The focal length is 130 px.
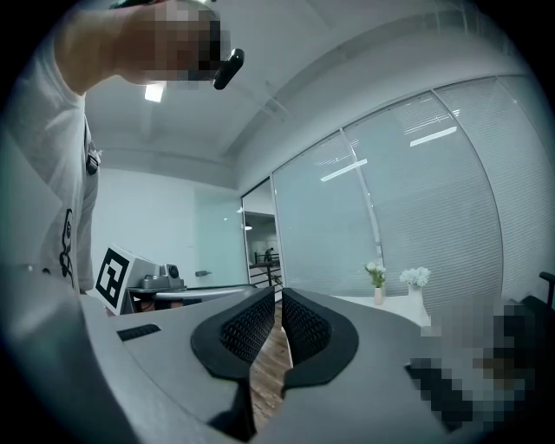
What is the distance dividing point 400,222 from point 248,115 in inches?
97.39

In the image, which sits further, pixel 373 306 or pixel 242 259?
pixel 242 259

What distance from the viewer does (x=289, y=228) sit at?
1.60 metres

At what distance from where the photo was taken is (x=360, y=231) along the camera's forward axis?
103.0 cm

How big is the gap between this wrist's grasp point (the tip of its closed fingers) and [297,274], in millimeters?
1503

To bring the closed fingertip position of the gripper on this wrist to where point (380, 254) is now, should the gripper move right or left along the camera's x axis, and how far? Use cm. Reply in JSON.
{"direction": "right", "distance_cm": 82.2}

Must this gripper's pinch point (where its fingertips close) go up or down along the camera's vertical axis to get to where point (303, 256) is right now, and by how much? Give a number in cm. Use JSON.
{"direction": "down", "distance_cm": 33.4}

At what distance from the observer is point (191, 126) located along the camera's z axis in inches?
72.41

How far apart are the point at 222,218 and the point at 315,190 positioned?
5.314 ft

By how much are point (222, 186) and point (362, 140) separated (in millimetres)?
2287

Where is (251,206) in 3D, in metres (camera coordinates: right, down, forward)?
(-0.506, -0.299, 2.583)

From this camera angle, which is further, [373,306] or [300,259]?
[300,259]

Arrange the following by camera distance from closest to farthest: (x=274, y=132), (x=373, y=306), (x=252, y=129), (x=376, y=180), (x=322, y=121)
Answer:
(x=373, y=306), (x=376, y=180), (x=322, y=121), (x=274, y=132), (x=252, y=129)

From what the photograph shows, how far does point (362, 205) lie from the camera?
102.6cm

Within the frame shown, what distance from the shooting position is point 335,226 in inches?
47.24

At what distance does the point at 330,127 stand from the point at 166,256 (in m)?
2.68

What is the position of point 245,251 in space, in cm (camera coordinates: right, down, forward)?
(-57.1, 53.2, 232.2)

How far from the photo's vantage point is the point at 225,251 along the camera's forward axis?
6.861 ft

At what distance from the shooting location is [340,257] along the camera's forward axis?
1141 mm

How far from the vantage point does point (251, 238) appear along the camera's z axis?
2498mm

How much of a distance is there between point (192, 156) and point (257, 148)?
1241 mm

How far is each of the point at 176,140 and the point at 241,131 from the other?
1281mm

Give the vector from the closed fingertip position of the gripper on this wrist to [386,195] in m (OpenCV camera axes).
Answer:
(0.899, -0.268, 0.780)

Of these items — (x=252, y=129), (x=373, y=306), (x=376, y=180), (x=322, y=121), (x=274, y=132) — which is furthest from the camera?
(x=252, y=129)

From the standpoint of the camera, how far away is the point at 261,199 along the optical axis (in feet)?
8.16

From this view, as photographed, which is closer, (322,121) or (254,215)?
(322,121)

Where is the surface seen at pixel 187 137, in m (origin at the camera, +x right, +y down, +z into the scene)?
(-1.759, -1.661, 2.029)
